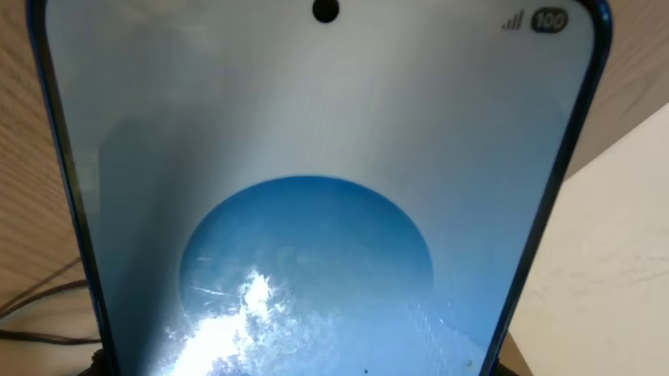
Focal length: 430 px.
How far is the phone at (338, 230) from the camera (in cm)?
7.2
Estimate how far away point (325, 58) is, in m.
0.061
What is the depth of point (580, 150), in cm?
46.2
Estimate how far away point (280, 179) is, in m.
0.069
